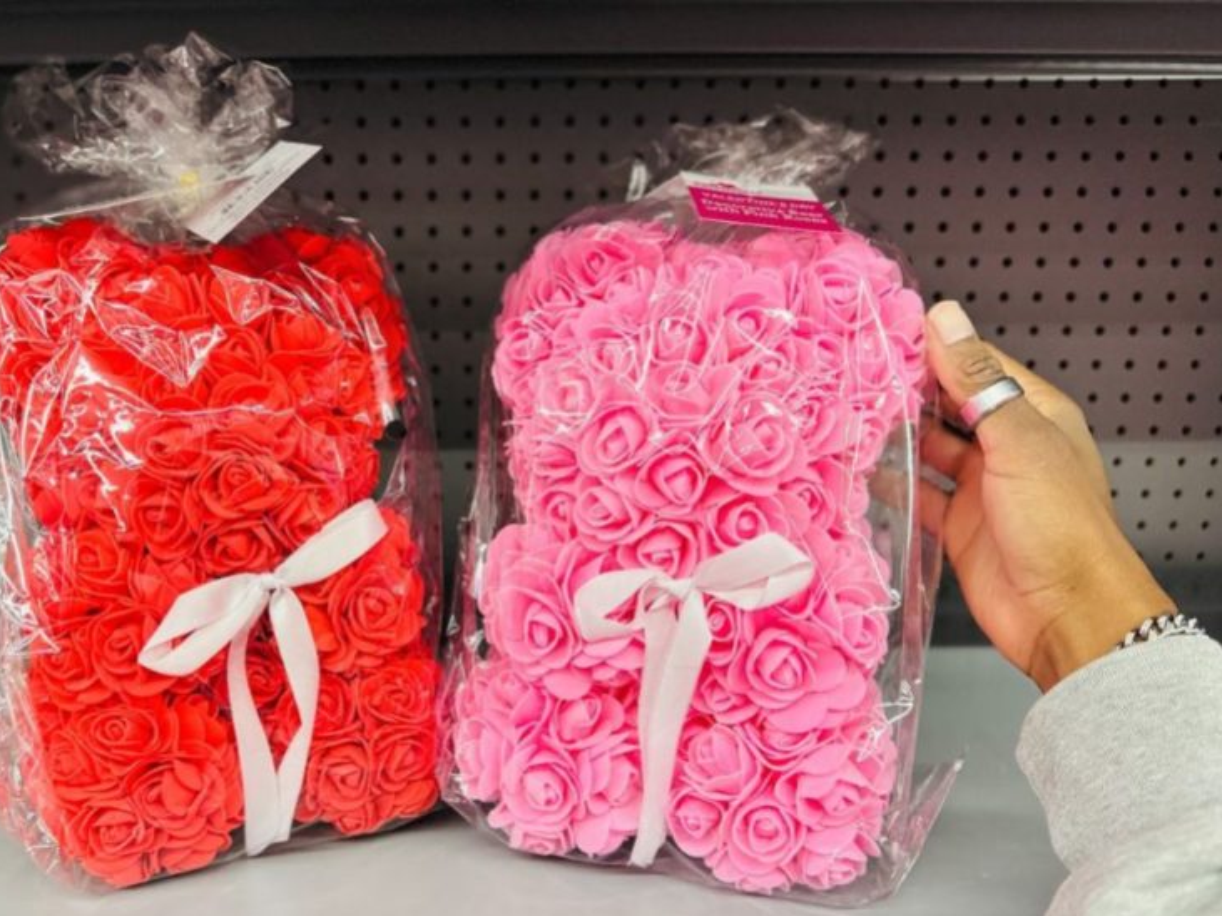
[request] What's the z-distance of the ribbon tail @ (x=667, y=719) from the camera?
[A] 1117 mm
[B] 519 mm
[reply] B
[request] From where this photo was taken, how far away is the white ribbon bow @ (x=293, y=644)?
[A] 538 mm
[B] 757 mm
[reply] A
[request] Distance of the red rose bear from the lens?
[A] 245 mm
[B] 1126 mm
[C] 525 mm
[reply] C
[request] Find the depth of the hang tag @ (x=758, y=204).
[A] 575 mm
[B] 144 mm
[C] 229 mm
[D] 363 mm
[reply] A
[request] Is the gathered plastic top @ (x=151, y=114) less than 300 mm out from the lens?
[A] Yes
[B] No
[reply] B
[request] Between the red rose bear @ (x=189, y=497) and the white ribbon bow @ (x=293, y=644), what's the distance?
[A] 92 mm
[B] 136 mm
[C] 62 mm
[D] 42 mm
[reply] C
